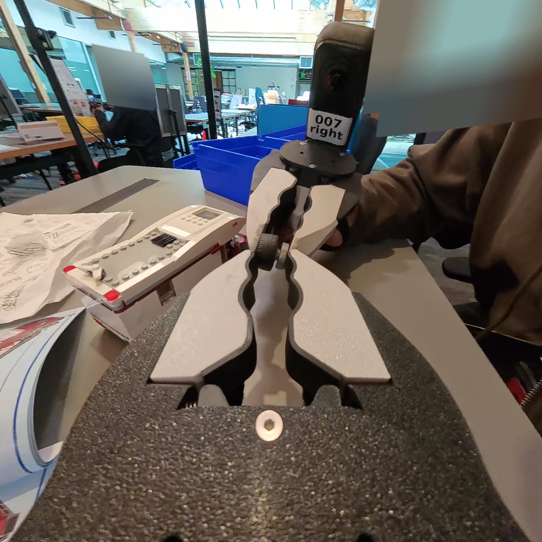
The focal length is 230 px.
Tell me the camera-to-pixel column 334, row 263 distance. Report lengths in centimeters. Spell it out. thirty-three centimetres
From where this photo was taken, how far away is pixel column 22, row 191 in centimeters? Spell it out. two hundred seventy centimetres
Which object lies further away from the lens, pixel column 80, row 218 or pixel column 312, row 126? pixel column 80, row 218
